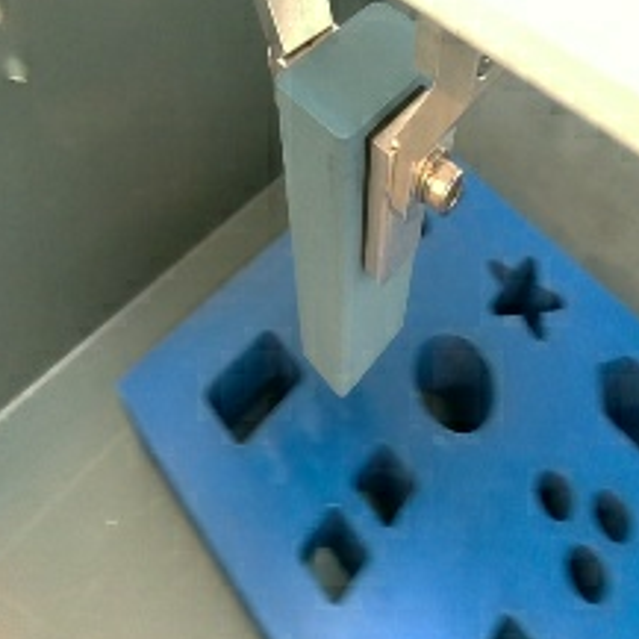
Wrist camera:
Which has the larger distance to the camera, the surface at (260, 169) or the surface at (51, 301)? The surface at (260, 169).
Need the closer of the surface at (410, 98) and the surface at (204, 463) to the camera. The surface at (410, 98).
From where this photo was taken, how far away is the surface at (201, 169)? Approximately 30 centimetres.
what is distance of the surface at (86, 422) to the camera Approximately 26 centimetres.
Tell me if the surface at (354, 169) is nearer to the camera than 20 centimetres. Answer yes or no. Yes.
